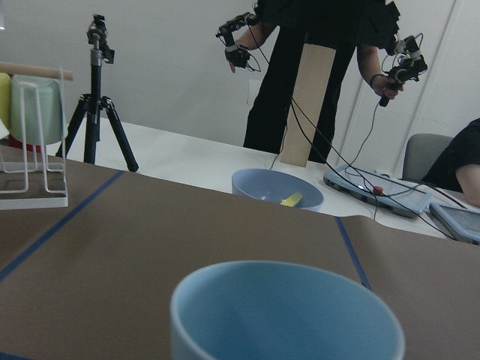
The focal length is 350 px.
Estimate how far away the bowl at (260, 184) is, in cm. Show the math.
True span ≈ 19.5 cm
Opposite edges: (232, 177), (322, 197)
Span in pixels = √((322 − 232)² + (197 − 177)²) = 92 px
Distance from the camera = focal length × true span ÷ span in pixels = 350 × 19.5 ÷ 92 = 74.2 cm
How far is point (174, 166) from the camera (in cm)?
99.5
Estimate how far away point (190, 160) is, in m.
1.06
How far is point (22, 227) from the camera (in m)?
0.42
